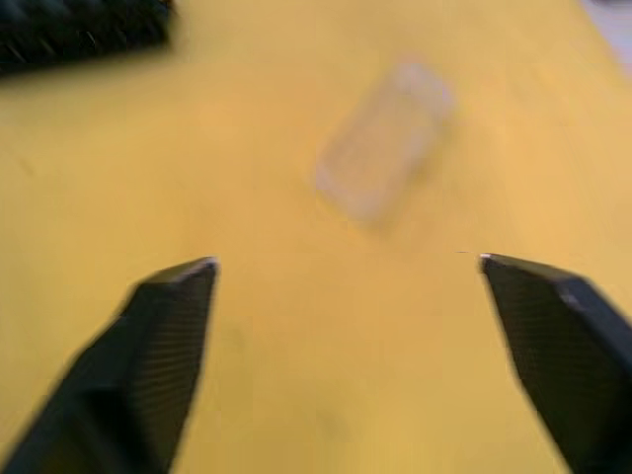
### Estimate the distance from the camera to the point at (x=560, y=294).
7.0 cm

### The point at (x=154, y=352) is how far from the camera?
6.4 cm

### Determine the distance from the point at (x=182, y=303) to the point at (x=118, y=27).
16.9 cm

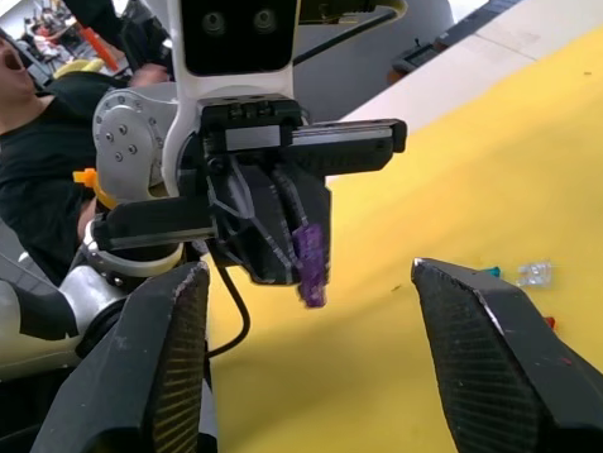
### Estimate the distance from the camera to the point at (x=166, y=263).
32.7 cm

### The person seen at (x=1, y=136) is how far from the camera?
92.3 cm

### Determine the distance from the point at (x=33, y=296) to the person seen at (x=1, y=136).
78.3 cm

